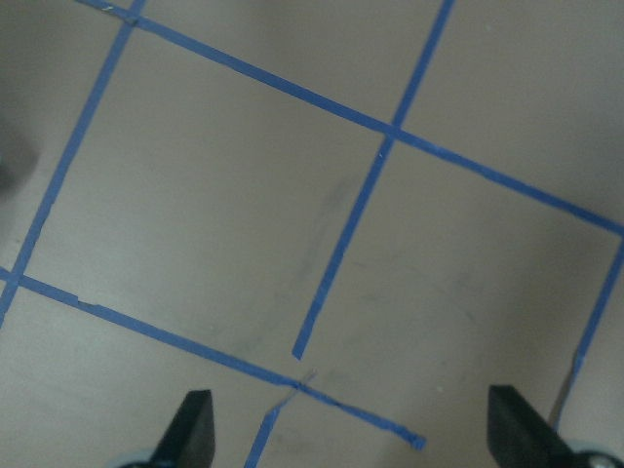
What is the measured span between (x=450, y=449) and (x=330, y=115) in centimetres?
31.1

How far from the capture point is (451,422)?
397mm

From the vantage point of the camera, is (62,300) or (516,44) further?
(516,44)

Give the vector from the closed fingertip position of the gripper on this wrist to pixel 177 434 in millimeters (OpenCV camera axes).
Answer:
(-48, -6, -42)

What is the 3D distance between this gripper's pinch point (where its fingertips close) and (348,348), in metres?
0.24

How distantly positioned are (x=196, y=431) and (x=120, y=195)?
0.30 meters

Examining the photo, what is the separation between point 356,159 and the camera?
0.39m

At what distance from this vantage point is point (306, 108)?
0.39 meters

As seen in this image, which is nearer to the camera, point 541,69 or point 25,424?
point 25,424

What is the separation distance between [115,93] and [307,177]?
177 mm

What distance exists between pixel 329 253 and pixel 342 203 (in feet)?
0.15

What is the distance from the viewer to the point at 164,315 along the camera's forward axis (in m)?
0.38

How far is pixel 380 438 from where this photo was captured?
0.39 metres

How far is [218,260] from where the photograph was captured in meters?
0.39

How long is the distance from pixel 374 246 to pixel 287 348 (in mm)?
116

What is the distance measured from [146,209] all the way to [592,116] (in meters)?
0.40

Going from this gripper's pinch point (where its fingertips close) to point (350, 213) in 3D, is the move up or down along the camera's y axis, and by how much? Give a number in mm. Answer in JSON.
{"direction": "up", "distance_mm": 77}

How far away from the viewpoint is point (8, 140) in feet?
1.23

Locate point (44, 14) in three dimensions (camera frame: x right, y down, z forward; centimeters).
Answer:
(-22.6, -18.6, 37.8)

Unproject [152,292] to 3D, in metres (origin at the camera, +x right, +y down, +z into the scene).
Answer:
(-0.136, 0.048, 0.382)

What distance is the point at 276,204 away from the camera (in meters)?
0.39

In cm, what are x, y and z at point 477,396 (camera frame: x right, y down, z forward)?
(14.5, 14.2, 39.9)

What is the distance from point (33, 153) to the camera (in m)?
0.38

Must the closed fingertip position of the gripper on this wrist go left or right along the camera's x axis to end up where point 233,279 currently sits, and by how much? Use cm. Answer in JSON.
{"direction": "left", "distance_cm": 8.0}
